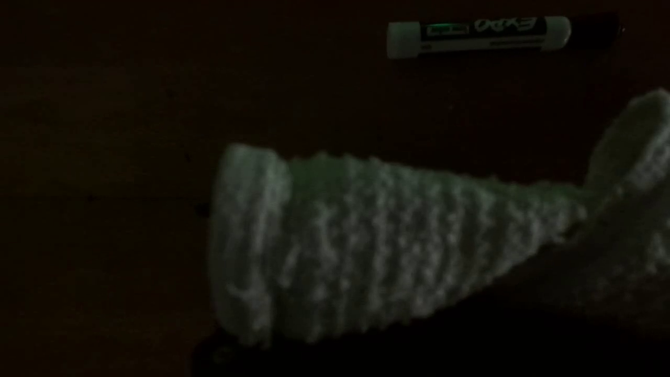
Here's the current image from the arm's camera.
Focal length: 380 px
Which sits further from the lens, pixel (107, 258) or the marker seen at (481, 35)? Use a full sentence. Between the marker seen at (481, 35) and pixel (107, 258), the one lying at greater depth is pixel (107, 258).
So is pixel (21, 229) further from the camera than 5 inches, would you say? yes
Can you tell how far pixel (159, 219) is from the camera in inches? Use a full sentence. The z-distance from the camera to pixel (159, 219) is 9.2 inches.
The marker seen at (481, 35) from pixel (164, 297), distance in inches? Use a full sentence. Going straight from the marker seen at (481, 35) to pixel (164, 297) covers 9.3 inches.
